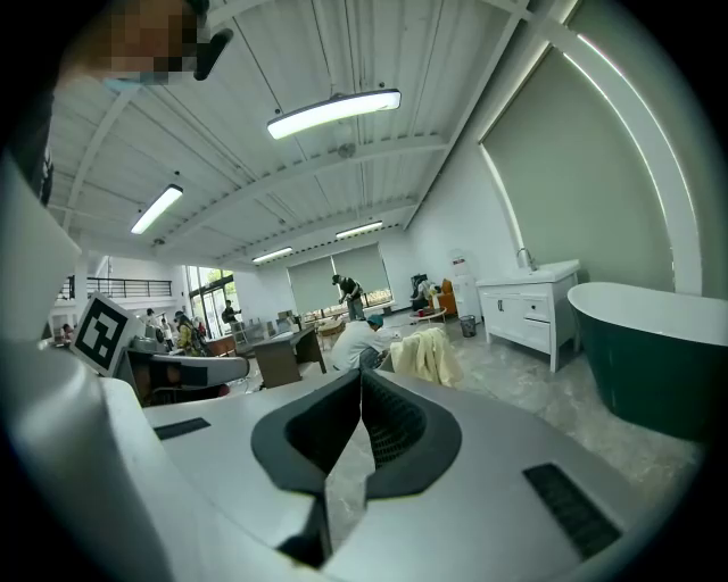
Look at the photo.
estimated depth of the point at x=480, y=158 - 166 cm
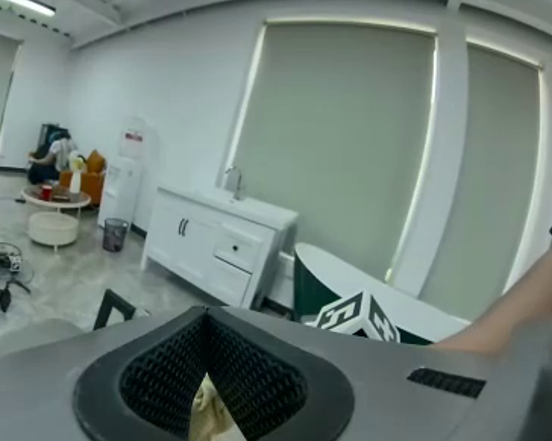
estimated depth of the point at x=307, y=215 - 193 cm
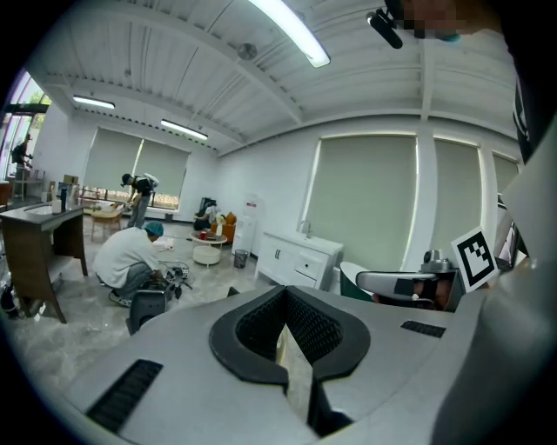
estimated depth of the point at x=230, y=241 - 297 cm
